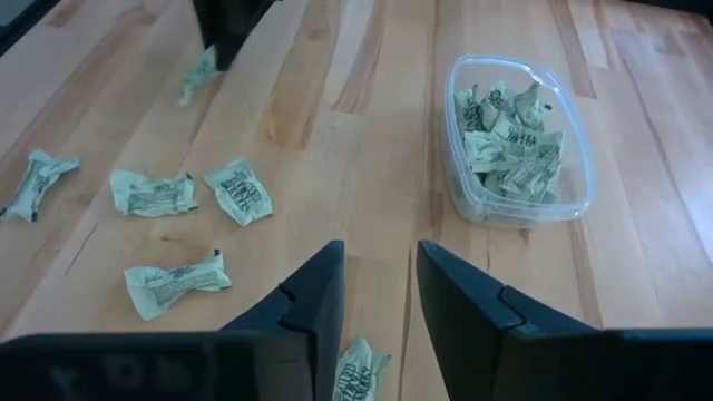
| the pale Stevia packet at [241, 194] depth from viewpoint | 254 mm |
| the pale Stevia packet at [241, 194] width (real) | 31 mm |
